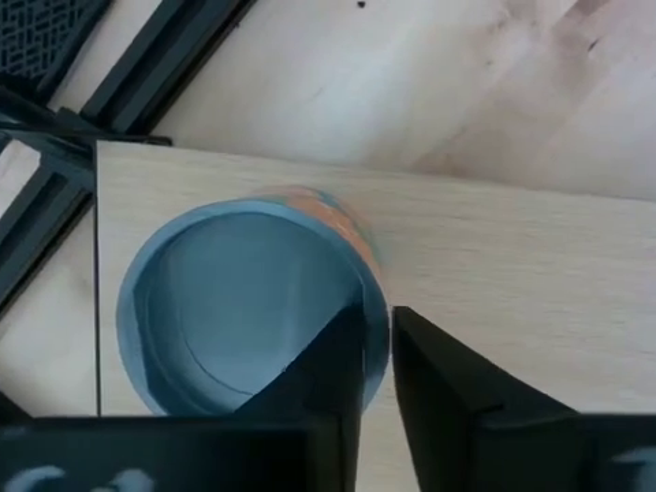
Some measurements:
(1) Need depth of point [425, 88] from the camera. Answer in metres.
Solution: 0.183 m
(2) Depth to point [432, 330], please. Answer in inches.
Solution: 3.6 in
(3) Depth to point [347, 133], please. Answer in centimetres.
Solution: 19.0 cm
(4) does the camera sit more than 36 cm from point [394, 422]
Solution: no
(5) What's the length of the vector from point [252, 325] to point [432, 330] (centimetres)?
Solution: 4.6 cm
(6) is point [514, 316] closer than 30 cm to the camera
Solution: yes
